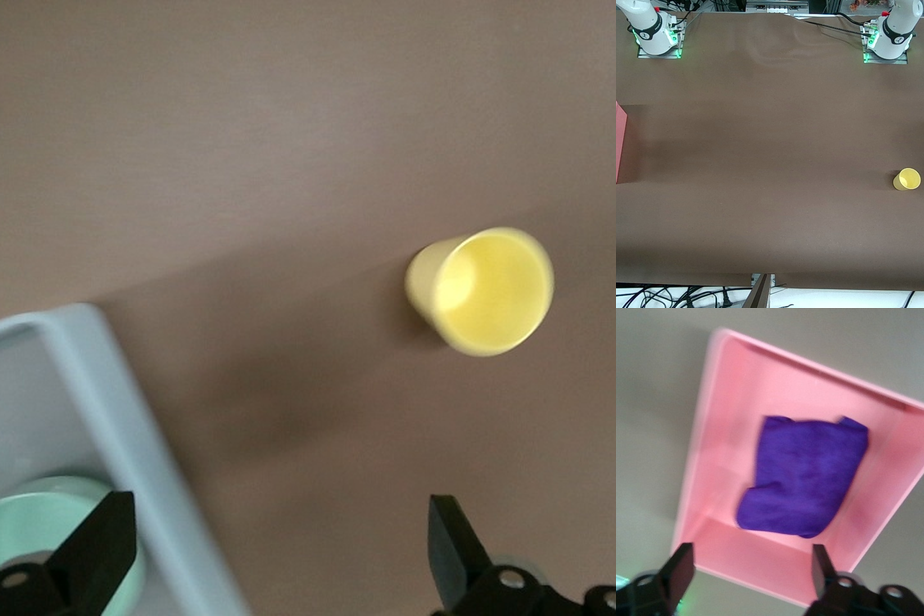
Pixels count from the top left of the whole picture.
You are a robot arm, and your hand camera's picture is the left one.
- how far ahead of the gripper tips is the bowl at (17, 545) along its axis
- Around 186 millimetres to go.
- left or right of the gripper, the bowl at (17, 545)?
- Pretty sure it's left.
